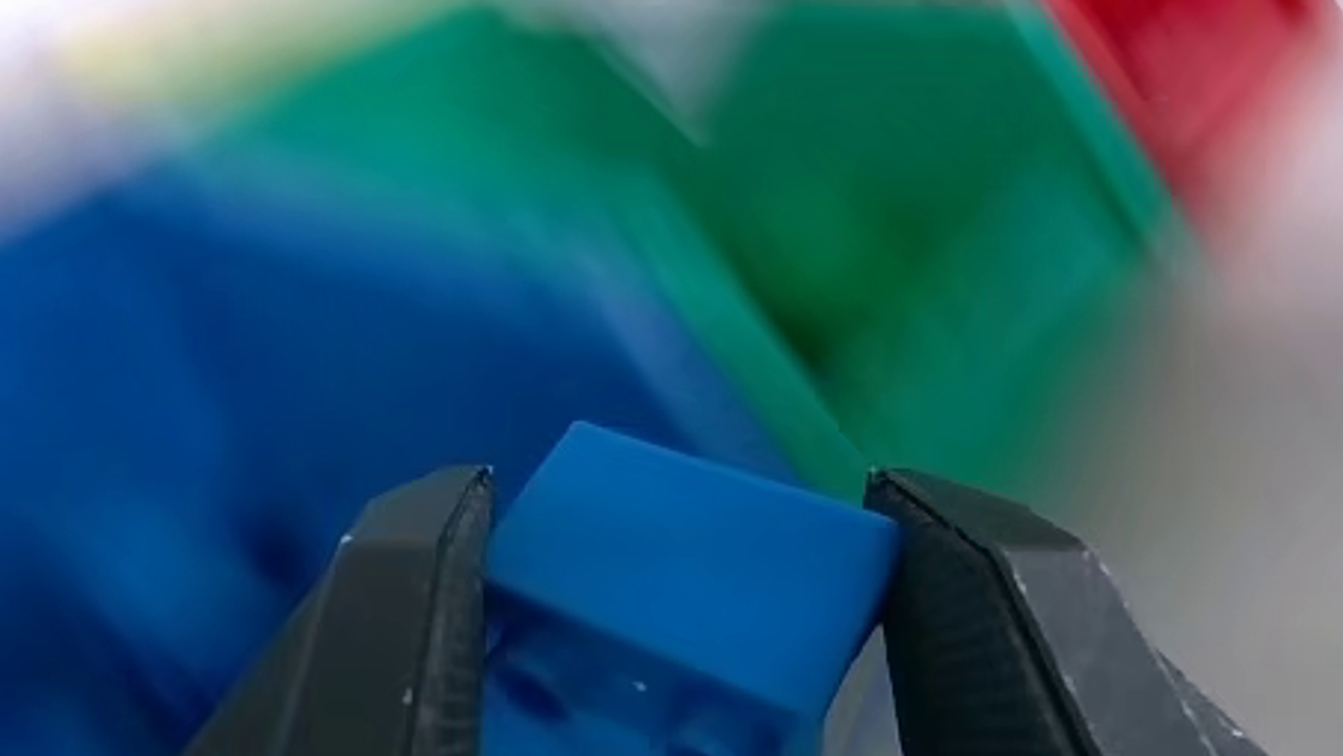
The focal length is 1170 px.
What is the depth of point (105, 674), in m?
0.20
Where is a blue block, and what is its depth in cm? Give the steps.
Pixel: (683, 597)
Opposite edges: (633, 726), (721, 467)
Size in the image = √((721 - 633)² + (726 - 467)²) = 274 px
True size ≈ 2.3 cm
Distance = focal length · true size / size in the image = 1170 · 2.3 / 274 = 9.8 cm
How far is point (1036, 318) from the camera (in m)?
0.21
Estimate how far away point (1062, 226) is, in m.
0.22
